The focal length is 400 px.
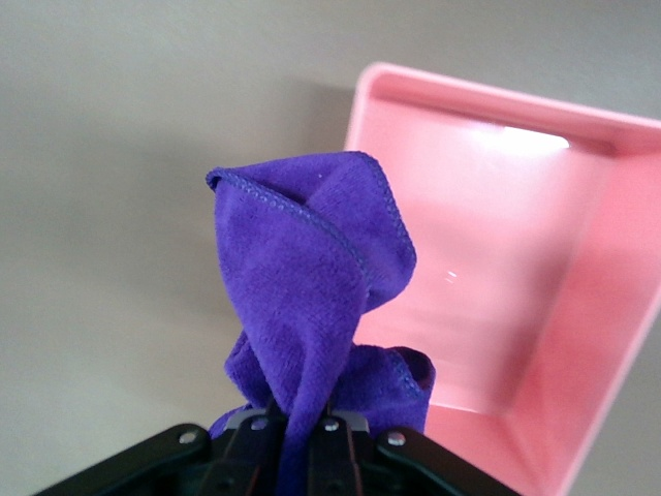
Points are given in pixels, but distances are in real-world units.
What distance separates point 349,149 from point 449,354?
257 mm

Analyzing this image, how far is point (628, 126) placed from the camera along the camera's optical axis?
259 mm

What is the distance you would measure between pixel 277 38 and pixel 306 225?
25.9cm

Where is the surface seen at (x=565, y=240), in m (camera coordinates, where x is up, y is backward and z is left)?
(0.009, -0.371, -0.217)

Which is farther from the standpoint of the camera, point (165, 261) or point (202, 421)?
point (202, 421)

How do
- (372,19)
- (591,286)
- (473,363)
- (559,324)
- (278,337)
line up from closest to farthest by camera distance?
(278,337)
(372,19)
(591,286)
(559,324)
(473,363)

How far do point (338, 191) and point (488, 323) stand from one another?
31.3cm

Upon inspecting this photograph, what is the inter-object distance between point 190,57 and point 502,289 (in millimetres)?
355

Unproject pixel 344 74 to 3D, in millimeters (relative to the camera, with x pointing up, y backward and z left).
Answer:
(148, -338, -10)

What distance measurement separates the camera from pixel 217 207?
0.153 meters

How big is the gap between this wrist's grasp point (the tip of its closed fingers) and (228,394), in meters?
0.318

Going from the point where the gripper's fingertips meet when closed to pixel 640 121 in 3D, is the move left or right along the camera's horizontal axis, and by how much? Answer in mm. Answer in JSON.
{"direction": "right", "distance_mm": 201}

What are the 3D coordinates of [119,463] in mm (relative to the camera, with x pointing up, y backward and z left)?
(-54, -99, 54)

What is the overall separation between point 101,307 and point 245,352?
0.331m

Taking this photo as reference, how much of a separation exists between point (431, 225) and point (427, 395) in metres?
0.235

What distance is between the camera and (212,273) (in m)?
0.400

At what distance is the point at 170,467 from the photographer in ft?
0.330

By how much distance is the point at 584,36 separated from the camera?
1.052 ft

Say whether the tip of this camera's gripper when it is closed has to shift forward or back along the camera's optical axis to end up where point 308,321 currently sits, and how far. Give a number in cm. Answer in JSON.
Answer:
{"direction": "back", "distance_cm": 3.2}

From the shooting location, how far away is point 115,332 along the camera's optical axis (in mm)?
427

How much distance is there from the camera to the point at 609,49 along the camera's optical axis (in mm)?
323

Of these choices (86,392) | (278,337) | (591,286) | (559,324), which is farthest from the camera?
(86,392)

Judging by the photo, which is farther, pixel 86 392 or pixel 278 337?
pixel 86 392

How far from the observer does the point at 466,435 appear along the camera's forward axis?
0.399m

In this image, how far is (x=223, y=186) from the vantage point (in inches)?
5.95

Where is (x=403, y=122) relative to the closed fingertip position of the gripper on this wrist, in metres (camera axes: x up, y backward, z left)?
(0.170, -0.181, -0.072)

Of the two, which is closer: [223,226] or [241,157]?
[223,226]
